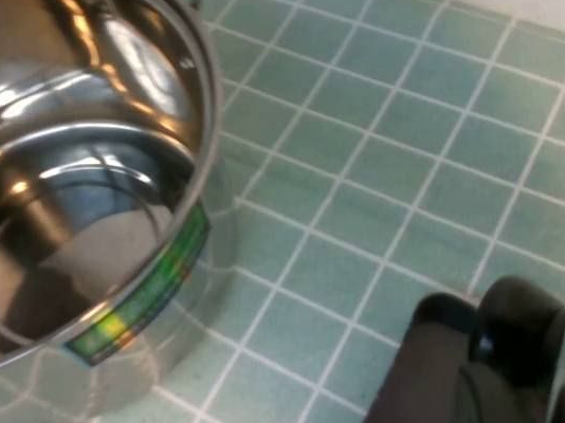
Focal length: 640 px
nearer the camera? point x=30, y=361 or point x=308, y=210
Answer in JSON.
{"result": "point x=30, y=361"}
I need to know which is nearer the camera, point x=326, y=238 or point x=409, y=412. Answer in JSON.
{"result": "point x=409, y=412"}
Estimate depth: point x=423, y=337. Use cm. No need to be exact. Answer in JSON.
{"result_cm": 35}
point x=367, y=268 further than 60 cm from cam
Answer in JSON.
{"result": false}
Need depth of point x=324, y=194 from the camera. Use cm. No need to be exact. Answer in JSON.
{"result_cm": 41}
